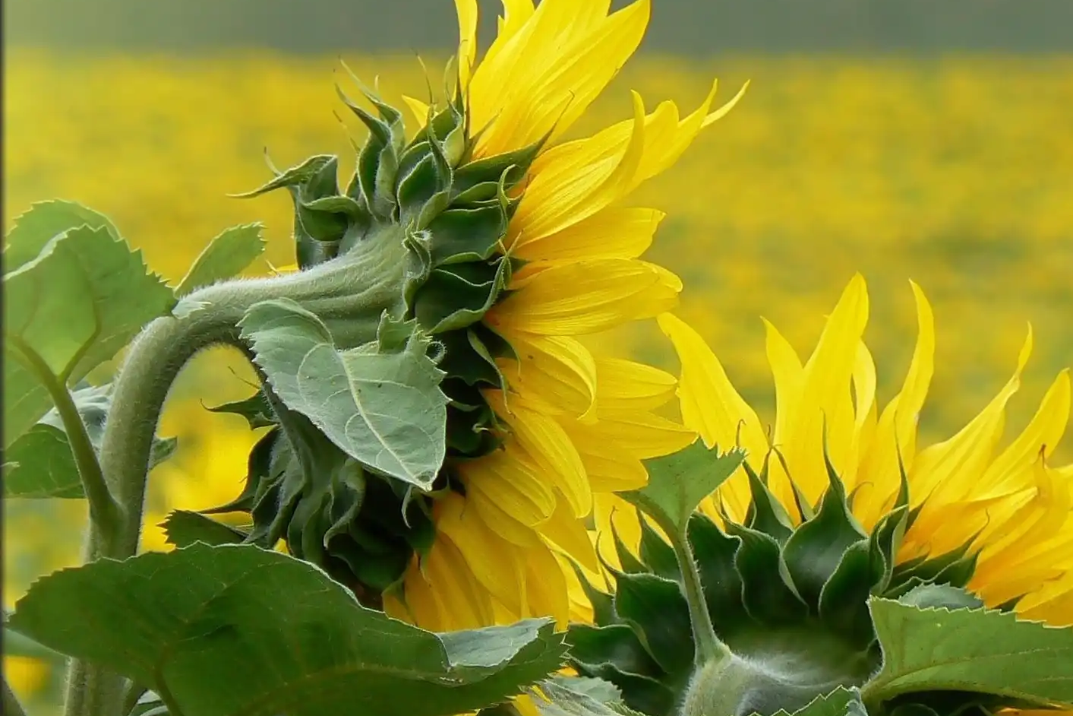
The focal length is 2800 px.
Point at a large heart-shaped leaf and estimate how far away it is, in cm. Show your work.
Pixel: (274, 644)
Edge pixels: (17, 605), (559, 666)
Apparent size = √((559 - 17)² + (666 - 605)²) = 545 px
True size ≈ 14.0 cm
Depth = focal length · true size / apparent size = 2800 · 14.0 / 545 = 71.9 cm
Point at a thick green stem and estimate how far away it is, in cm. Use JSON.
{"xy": [130, 489], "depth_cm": 74.8}
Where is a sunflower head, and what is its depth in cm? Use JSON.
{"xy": [487, 313], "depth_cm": 80.6}
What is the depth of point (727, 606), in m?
0.884
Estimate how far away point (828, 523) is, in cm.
89.1
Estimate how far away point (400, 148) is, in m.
0.830
